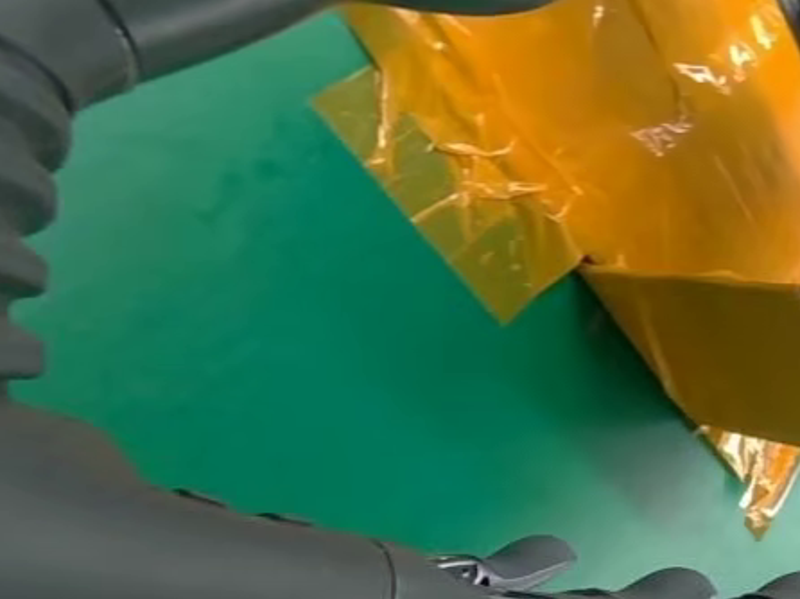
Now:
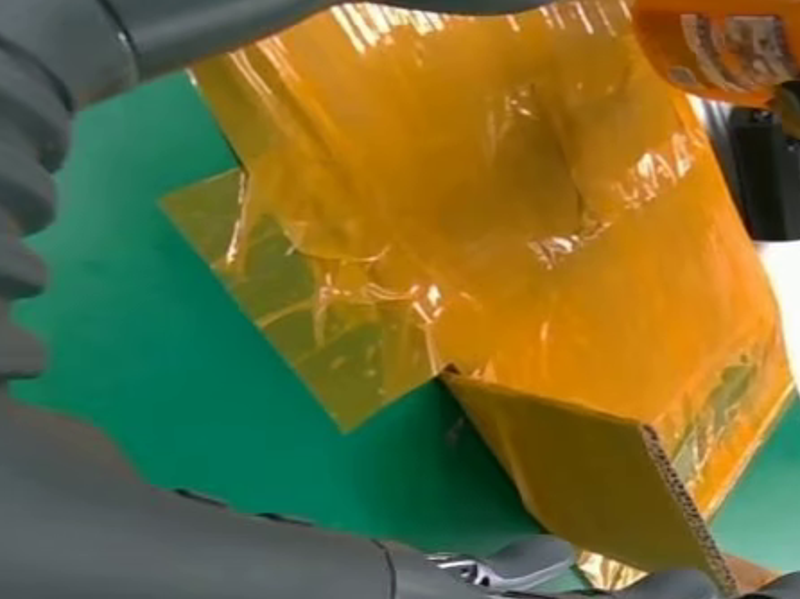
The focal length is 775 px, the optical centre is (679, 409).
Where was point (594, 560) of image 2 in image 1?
[734, 441]
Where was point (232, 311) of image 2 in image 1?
[390, 209]
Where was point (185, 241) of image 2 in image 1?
[339, 140]
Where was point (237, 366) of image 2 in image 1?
[401, 264]
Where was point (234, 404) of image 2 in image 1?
[403, 301]
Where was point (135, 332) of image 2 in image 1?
[310, 232]
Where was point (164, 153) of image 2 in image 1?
[307, 52]
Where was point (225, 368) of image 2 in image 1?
[390, 266]
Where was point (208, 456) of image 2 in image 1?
[389, 352]
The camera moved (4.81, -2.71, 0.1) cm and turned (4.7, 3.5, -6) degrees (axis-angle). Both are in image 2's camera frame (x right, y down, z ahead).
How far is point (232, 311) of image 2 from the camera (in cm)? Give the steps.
Match in image 1: (390, 209)
Lens distortion: small
With the camera's turn undone = (390, 209) rotated by (-4.7, -3.5, 6) degrees = (361, 240)
Disparity in x = 361 - 232 = 129 px
Pixels from centre = 361 - 679 = -318 px
Depth = (focal length × move right - pixels from centre × move ahead) / disparity = (775 × 4.81 - (-318) × 0.1) / 129 = (3727.75 - (-31.8)) / 129 = 3759.55 / 129 = 29.1 cm
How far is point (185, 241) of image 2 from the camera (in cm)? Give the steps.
Match in image 1: (339, 140)
Lens distortion: small
With the camera's turn undone = (339, 140) rotated by (-4.7, -3.5, 6) degrees = (318, 167)
Disparity in x = 318 - 185 = 133 px
Pixels from centre = 318 - 679 = -361 px
Depth = (focal length × move right - pixels from centre × move ahead) / disparity = (775 × 4.81 - (-361) × 0.1) / 133 = (3727.75 - (-36.1)) / 133 = 3763.85 / 133 = 28.3 cm
